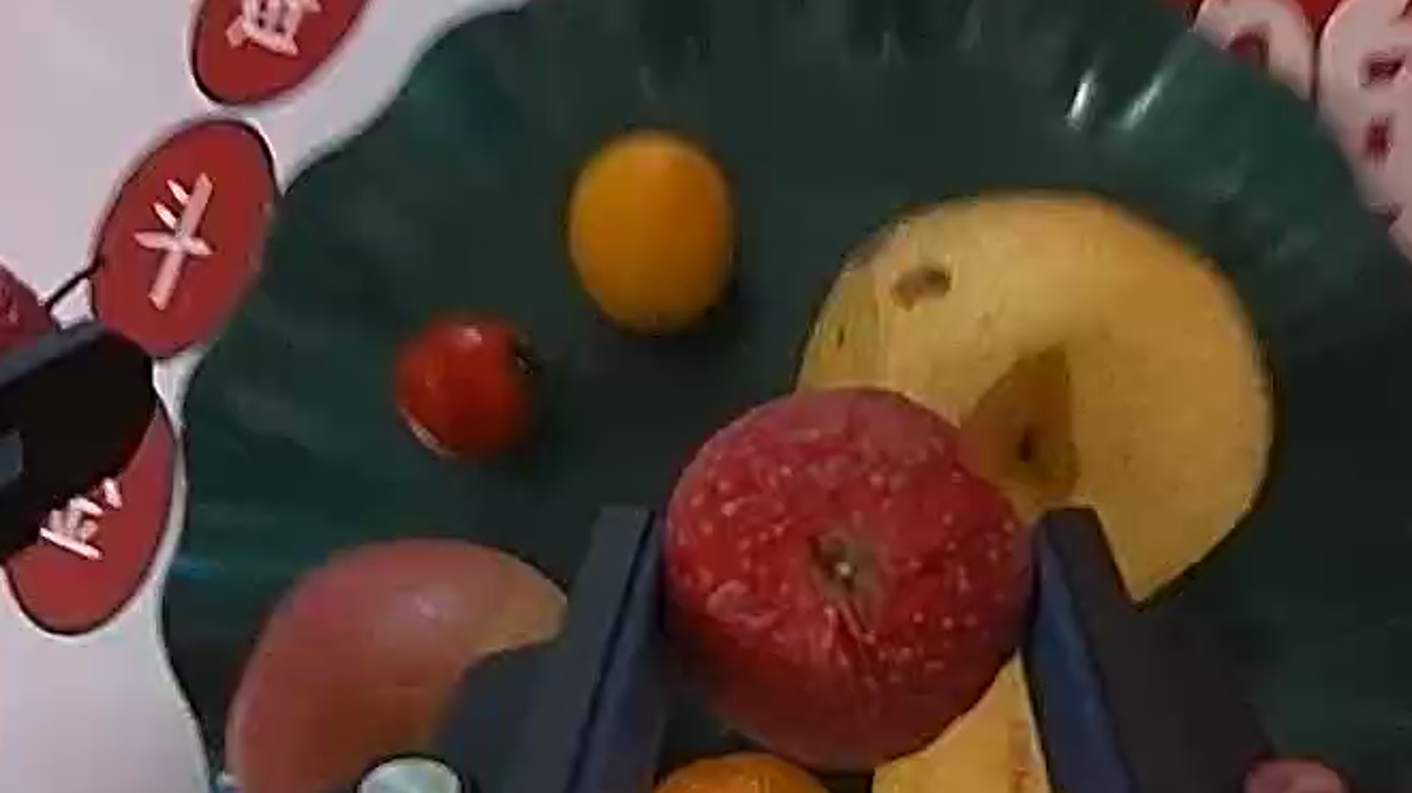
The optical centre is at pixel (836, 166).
Give three numbers, x, y, z, in mm: the position of the red apple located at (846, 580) relative to the camera, with axes x forward, y left, z up. Answer: (102, 0, -30)
